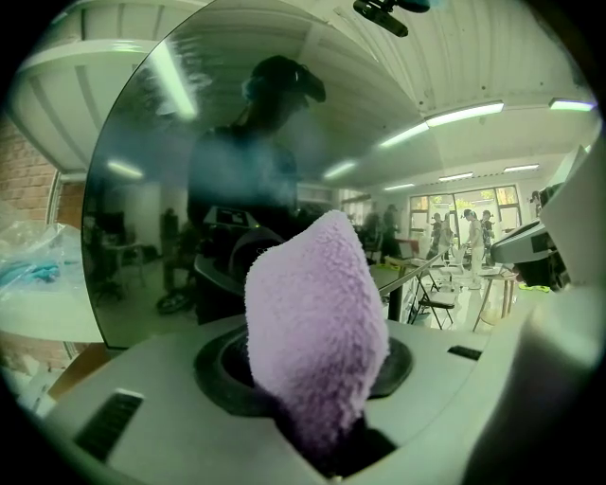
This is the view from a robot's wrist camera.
| true distance pixel (196, 170) to pixel (220, 141) (centimetres) | 2.7 |
| pixel (293, 201) or pixel (209, 149) farther away | pixel (293, 201) |
| depth of pixel (192, 205) (centimetres) | 7.8 |
| deeper object, pixel (259, 124) vs pixel (181, 190) | pixel (259, 124) |
| pixel (196, 170) depth value (centimetres) | 7.6 |
| Distance (pixel (293, 201), pixel (181, 190)) (centimetres) | 8.1 |
| measured depth of pixel (220, 141) (centimetres) | 8.1 |
